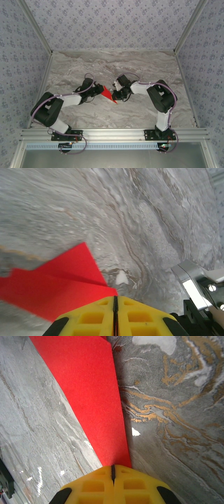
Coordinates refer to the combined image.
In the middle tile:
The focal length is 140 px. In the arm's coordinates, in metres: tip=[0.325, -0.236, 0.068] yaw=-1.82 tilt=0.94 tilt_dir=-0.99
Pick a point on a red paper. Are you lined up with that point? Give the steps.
Red paper: pixel (60, 287)
Spot straight below the gripper: (78, 296)
Gap right in the picture ≈ -0.019 m
Gap up in the picture ≈ 0.010 m
Picture right, in the arm's axes = (cos(yaw), sin(yaw)) = (cos(-1.82), sin(-1.82)) = (-0.247, -0.969)
Picture up, in the arm's axes = (-sin(yaw), cos(yaw)) = (0.969, -0.247)
Move = gap right × picture right + gap up × picture up = -0.019 × (-0.247, -0.969) + 0.010 × (0.969, -0.247) = (0.014, 0.016) m
Goal = tip + move = (0.325, -0.236) + (0.014, 0.016) = (0.339, -0.220) m
Distance to move = √(0.014² + 0.016²) = 0.021 m
Lined up (within 0.02 m)? 0.021 ≥ 0.02, so no
